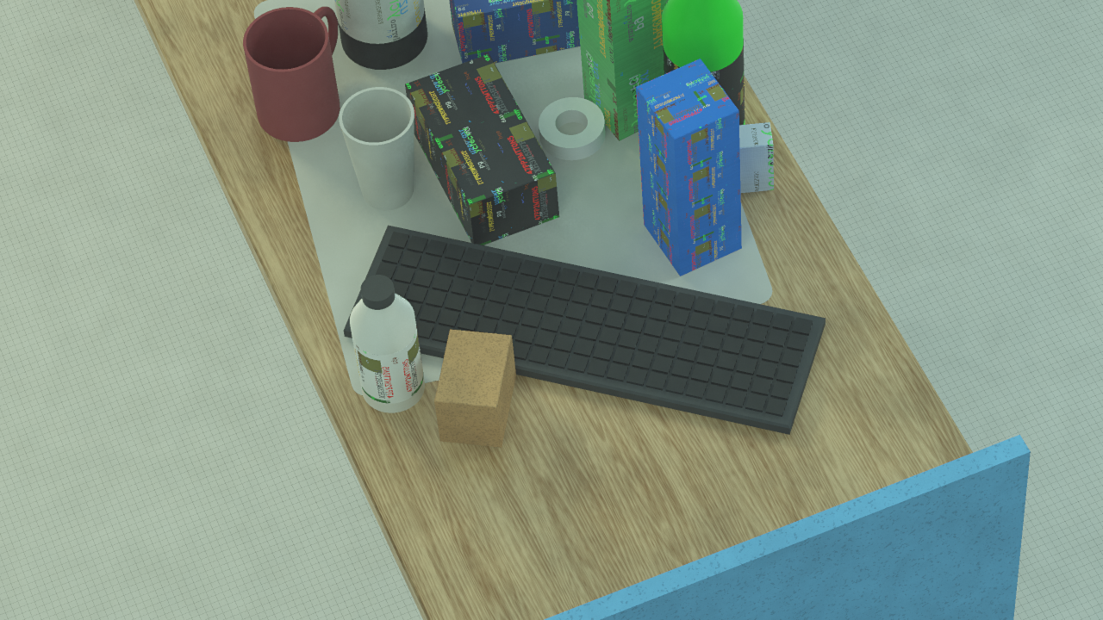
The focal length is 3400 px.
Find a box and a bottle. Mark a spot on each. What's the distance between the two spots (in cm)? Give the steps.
Box: pixel (475, 388), depth ≈ 308.5 cm
Bottle: pixel (387, 347), depth ≈ 307.2 cm
Offset across the image ≈ 8.8 cm
Depth offset = 308.5 − 307.2 = 1.3 cm
Straight-line distance = √(offset across the image² + depth offset²) = √(8.8² + 1.3²) = 8.9 cm
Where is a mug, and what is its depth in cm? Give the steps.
Pixel: (293, 71)
Edges: (249, 75), (334, 73)
Apparent span = √((334 − 249)² + (75 − 73)²) = 85 px
Actual span ≈ 8.4 cm
Depth = focal length × actual span ÷ apparent span = 3400 × 8.4 ÷ 85 = 336.0 cm
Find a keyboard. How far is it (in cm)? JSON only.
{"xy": [607, 329], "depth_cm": 317.6}
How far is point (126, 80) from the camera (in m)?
4.49
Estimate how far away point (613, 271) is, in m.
3.24
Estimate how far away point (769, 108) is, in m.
4.40
